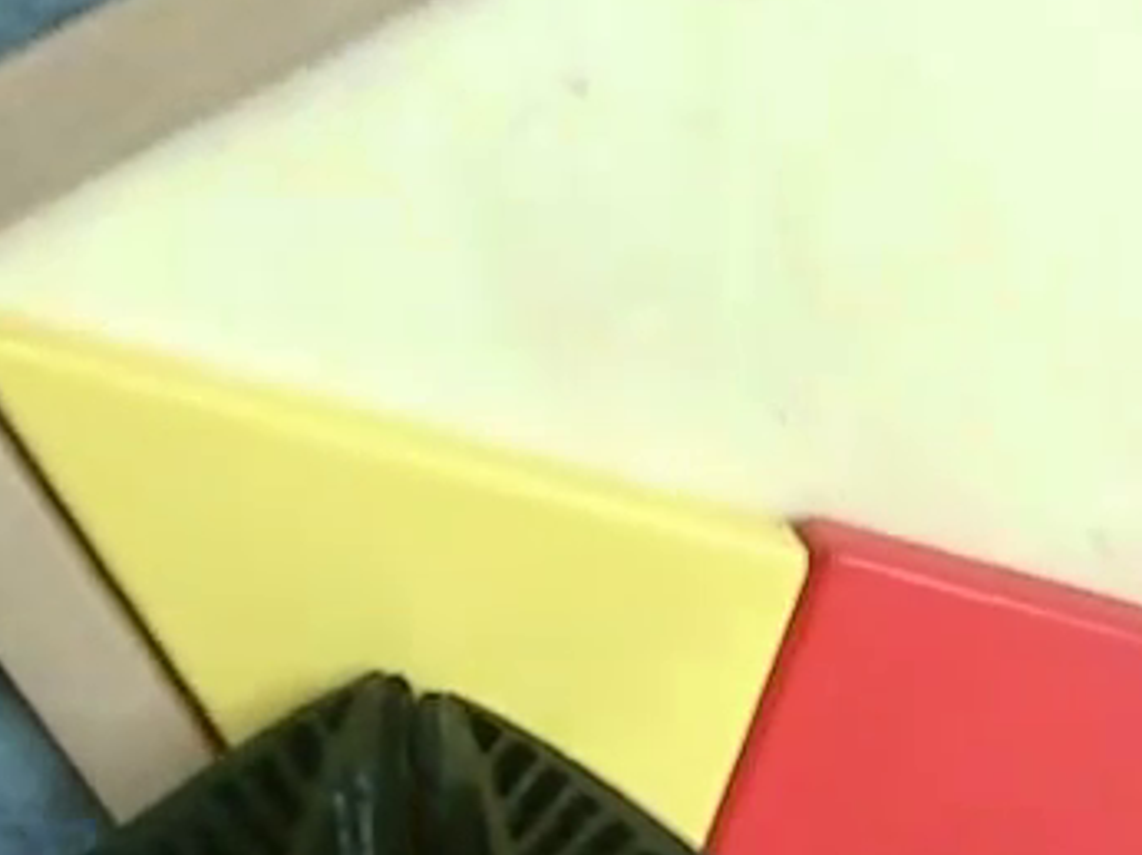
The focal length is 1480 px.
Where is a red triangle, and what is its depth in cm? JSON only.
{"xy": [1011, 780], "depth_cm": 12.4}
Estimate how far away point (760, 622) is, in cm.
12.1
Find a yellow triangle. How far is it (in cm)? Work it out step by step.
Location: (302, 546)
Opposite edges: (74, 516), (756, 698)
Size in the image = √((756 − 74)² + (698 − 516)²) = 706 px
Physical size ≈ 5.7 cm
Depth = focal length × physical size ÷ size in the image = 1480 × 5.7 ÷ 706 = 11.9 cm
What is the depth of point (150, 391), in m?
0.113
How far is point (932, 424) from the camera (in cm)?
12.3
